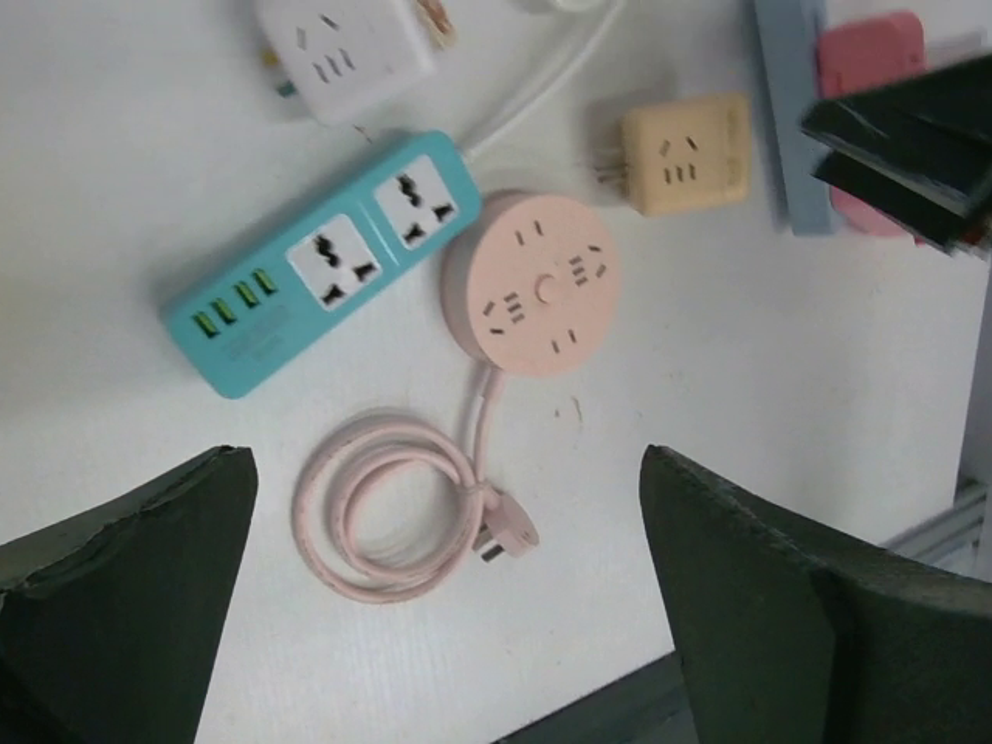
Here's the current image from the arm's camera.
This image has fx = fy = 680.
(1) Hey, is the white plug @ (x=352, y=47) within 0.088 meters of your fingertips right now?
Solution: Nope
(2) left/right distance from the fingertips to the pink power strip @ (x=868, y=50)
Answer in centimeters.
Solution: 24.2 centimeters to the right
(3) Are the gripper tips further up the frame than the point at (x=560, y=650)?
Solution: Yep
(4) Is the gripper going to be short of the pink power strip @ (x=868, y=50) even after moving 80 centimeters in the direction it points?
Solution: Nope
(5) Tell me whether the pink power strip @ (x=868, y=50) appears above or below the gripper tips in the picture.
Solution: Above
